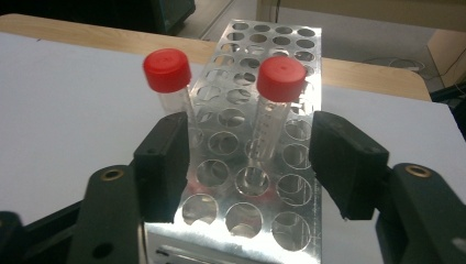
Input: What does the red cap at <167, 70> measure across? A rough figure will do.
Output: about 2 centimeters
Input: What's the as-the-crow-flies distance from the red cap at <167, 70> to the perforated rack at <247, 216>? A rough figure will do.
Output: about 8 centimeters
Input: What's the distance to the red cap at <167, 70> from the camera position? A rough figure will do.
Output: about 10 centimeters
